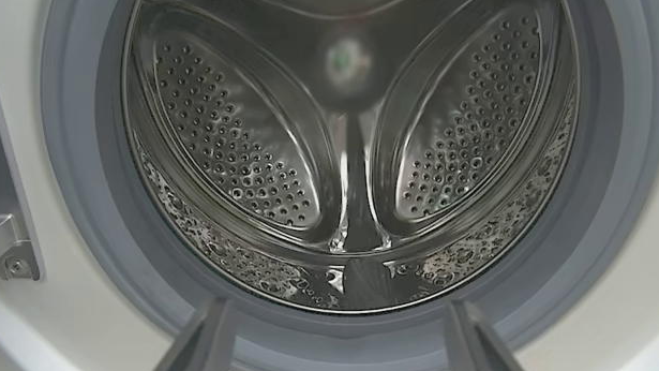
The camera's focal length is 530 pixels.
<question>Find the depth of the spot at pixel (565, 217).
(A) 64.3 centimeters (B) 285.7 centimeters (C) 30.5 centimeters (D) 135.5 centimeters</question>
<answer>C</answer>
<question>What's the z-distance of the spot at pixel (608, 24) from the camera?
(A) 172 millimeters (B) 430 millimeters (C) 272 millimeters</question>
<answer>C</answer>
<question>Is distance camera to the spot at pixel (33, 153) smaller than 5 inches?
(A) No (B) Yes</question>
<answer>A</answer>
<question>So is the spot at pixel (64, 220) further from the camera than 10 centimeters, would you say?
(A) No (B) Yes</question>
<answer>B</answer>
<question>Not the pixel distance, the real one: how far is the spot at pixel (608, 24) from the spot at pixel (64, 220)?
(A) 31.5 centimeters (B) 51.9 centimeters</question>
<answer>A</answer>
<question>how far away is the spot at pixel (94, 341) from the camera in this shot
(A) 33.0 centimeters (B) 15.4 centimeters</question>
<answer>A</answer>
